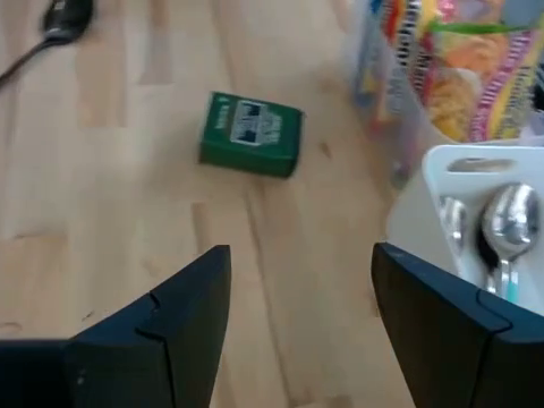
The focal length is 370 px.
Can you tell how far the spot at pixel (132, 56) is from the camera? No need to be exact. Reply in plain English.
In this image, the depth of the spot at pixel (132, 56) is roughly 35 cm.
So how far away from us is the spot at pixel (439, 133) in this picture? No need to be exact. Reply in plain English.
In this image, the depth of the spot at pixel (439, 133) is roughly 26 cm.
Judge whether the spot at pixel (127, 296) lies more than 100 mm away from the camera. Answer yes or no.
Yes.
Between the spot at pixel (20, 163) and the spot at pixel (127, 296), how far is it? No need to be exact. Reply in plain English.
Straight-line distance, the spot at pixel (127, 296) to the spot at pixel (20, 163): 14 cm.
